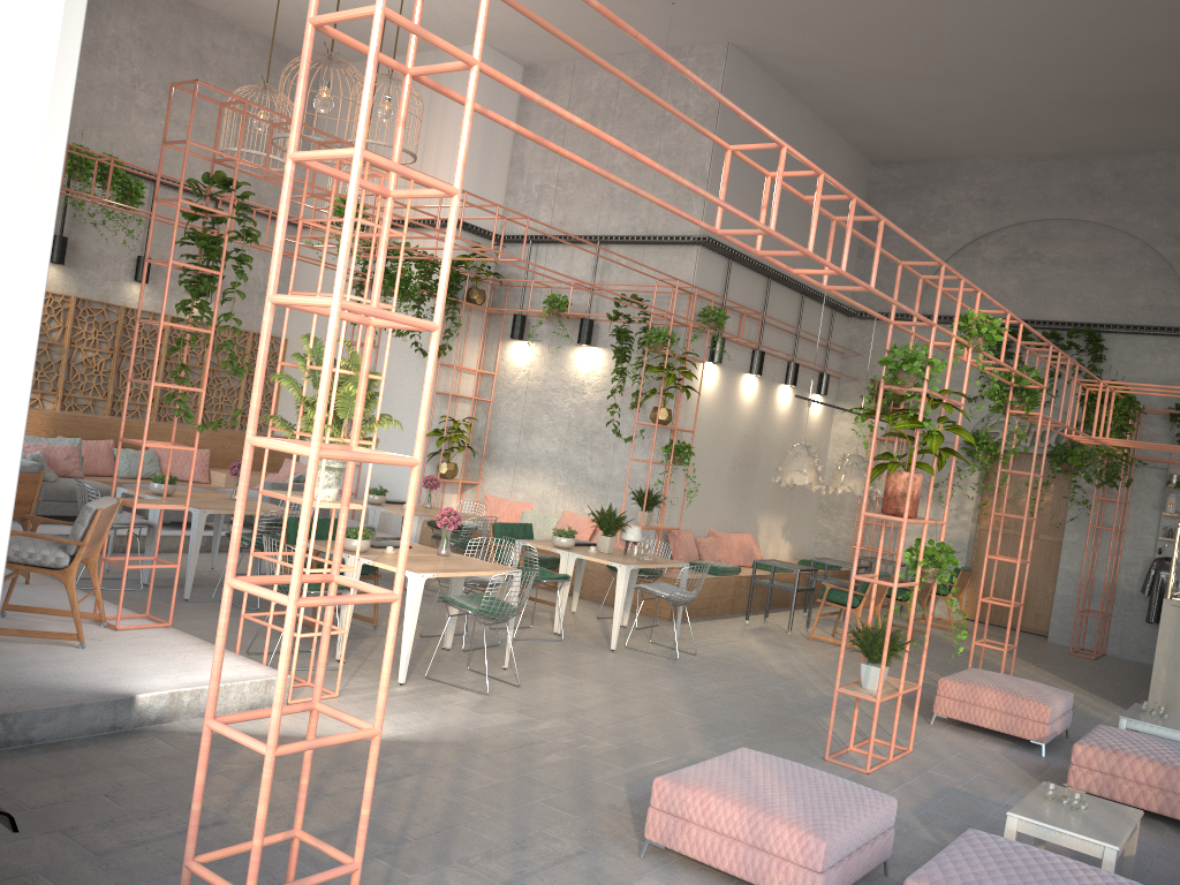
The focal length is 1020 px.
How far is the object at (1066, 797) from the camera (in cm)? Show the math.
Edges: (1046, 788), (1087, 803)
True size ≈ 23.2 cm
Size in pixels = √((1087 − 1046)² + (803 − 788)²) = 44 px
Depth = focal length × true size / size in pixels = 1020 × 23.2 / 44 = 537.8 cm
